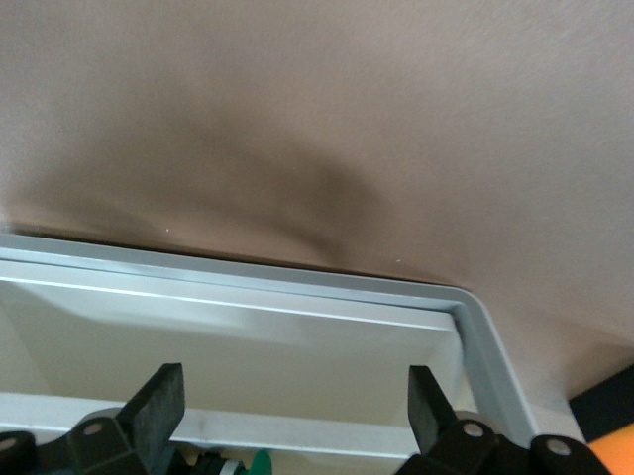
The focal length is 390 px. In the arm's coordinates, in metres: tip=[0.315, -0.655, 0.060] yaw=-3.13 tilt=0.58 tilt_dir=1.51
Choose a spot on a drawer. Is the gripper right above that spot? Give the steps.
Drawer: at (296, 327)
Where the gripper would land: (296, 386)
Offset right in the image: about -0.004 m
Offset up in the image: about -0.017 m, ignoring height (the point only appears above the landing spot because of the viewpoint)
Image right, in the arm's axes = (cos(yaw), sin(yaw)) = (cos(-3.13), sin(-3.13)) = (-1.000, -0.012)
Image up, in the arm's axes = (-sin(yaw), cos(yaw)) = (0.012, -1.000)
Move = offset right * image right + offset up * image up = -0.004 * (-1.000, -0.012) + (-0.017) * (0.012, -1.000) = (0.004, 0.017) m
New position = tip + move = (0.315, -0.655) + (0.004, 0.017) = (0.319, -0.638) m
Length of the move = sqrt(0.004^2 + 0.017^2) = 0.017 m
Lined up (within 0.02 m)? 0.017 < 0.02, so yes
